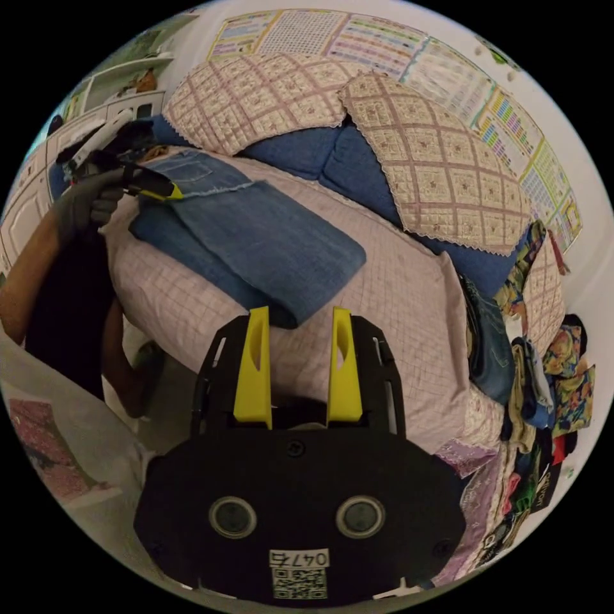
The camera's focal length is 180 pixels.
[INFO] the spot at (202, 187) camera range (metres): 0.316
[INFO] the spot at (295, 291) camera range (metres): 0.270
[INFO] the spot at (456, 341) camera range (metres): 0.342
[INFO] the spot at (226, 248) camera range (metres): 0.266
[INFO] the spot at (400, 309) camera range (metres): 0.348
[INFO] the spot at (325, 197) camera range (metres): 0.517
